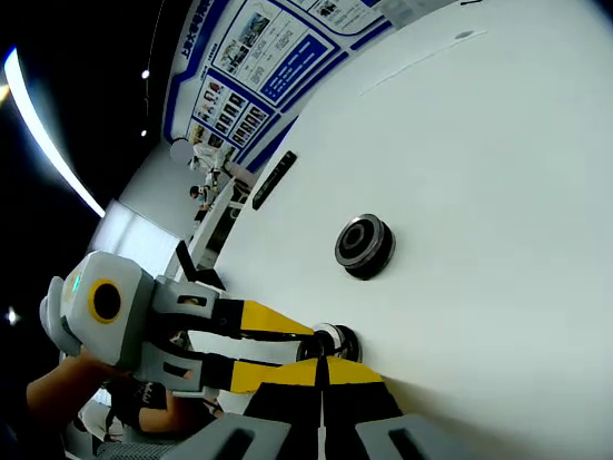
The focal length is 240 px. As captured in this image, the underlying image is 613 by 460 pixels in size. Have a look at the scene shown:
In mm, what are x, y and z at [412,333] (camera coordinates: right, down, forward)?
(56, 55, 108)

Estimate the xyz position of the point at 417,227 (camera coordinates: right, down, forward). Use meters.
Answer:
(0.074, -0.002, 0.145)

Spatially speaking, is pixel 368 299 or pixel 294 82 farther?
pixel 294 82

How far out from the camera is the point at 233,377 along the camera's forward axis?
0.373 feet

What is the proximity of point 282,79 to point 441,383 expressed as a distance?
108.65 inches

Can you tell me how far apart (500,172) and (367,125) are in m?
0.231

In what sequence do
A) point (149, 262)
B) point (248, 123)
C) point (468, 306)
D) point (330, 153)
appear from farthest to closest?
point (149, 262), point (248, 123), point (330, 153), point (468, 306)

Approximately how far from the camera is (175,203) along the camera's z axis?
3768 millimetres

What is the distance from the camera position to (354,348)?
0.406 ft

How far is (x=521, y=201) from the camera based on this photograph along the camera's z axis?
88 mm

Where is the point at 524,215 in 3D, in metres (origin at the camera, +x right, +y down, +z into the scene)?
(0.113, -0.011, 0.084)

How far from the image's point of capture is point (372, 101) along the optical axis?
0.348 metres

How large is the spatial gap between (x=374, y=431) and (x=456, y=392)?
5.7cm

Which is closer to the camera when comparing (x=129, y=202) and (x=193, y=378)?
(x=193, y=378)

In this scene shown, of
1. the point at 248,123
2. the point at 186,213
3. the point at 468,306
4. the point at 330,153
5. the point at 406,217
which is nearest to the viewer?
the point at 468,306

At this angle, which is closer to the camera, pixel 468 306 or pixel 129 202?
pixel 468 306

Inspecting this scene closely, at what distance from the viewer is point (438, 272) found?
0.379 feet

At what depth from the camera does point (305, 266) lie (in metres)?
0.236

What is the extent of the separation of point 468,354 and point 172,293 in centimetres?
19.0

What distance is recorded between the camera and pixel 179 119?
3.151m

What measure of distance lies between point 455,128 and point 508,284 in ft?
0.469

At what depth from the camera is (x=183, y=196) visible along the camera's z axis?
3847mm

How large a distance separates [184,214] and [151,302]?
4.229 metres
